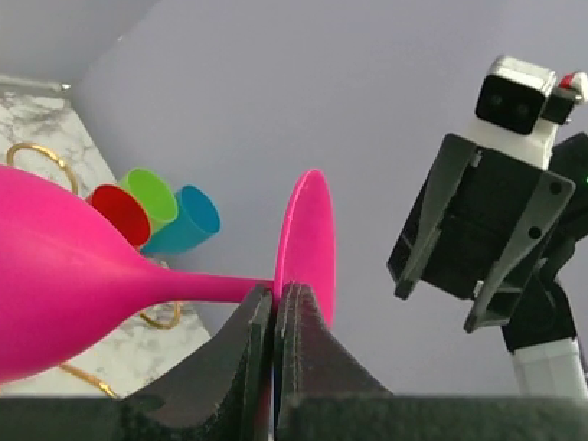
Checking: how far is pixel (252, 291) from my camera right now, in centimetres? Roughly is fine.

around 13 centimetres

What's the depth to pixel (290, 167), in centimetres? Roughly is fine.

around 90 centimetres

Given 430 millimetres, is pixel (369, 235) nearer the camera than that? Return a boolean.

false

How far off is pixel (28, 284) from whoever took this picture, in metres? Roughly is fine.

around 0.16 metres

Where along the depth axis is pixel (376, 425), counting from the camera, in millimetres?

around 32 millimetres

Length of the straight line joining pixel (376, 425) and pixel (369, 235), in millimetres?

around 841 millimetres

